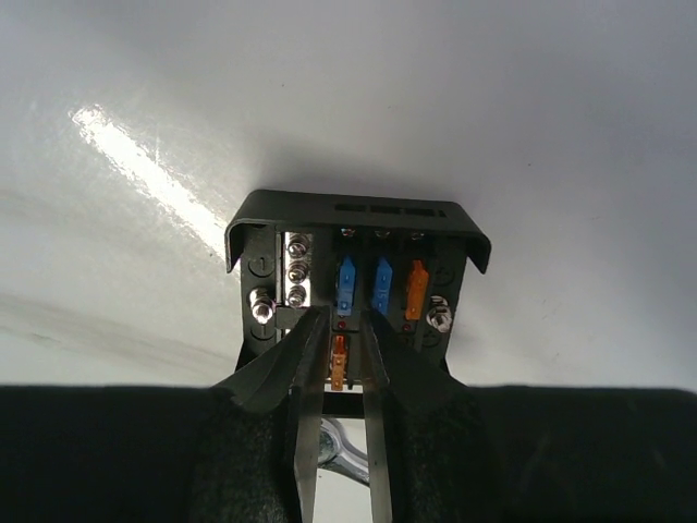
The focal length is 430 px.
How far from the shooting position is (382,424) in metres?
0.081

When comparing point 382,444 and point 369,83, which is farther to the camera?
point 369,83

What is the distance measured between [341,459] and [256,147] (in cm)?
16.9

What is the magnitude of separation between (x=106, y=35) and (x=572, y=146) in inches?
6.57

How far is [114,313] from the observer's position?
18.8cm

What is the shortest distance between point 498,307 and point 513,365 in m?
0.036

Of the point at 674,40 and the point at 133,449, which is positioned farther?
the point at 674,40

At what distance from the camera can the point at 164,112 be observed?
15.0 cm

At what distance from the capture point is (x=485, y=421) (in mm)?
34

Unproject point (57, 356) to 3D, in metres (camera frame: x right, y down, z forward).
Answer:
(-0.139, 0.043, 0.199)

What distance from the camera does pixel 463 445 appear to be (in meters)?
0.040

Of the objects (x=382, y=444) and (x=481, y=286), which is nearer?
(x=382, y=444)

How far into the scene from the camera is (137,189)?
0.163 m

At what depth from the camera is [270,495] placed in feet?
0.203

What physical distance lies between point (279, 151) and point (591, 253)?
135 mm

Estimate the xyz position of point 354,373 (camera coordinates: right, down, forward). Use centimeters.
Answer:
(0.1, 4.2, 16.7)

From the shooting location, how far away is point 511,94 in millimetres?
149
